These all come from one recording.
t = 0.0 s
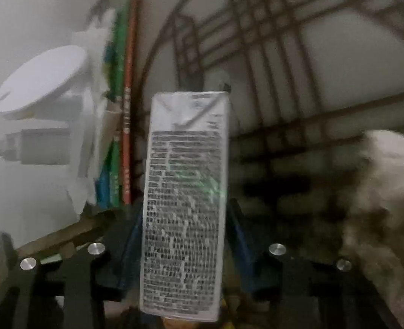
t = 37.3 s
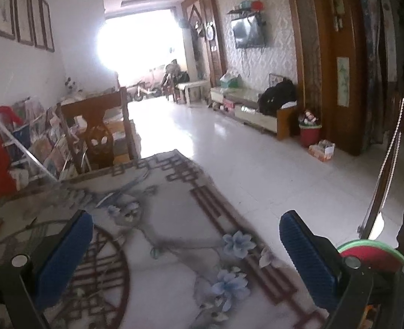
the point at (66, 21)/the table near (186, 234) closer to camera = table near (186, 234)
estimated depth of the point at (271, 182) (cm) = 186.5
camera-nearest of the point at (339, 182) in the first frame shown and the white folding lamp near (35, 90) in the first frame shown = point at (339, 182) in the first frame shown
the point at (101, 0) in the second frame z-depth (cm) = 257.4
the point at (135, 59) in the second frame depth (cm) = 471.3
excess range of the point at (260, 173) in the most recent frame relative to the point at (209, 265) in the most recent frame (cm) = 165.5
